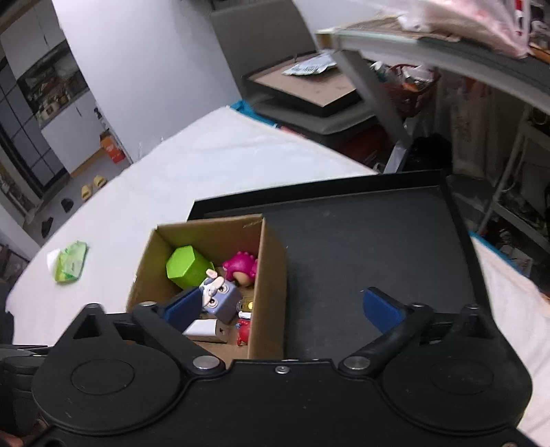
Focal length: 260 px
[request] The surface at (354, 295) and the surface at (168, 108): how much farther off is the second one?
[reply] 108.9 cm
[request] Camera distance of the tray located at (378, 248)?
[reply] 30.9 cm
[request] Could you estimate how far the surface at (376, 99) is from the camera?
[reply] 44.9 cm
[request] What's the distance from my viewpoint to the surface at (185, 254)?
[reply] 29.8 cm
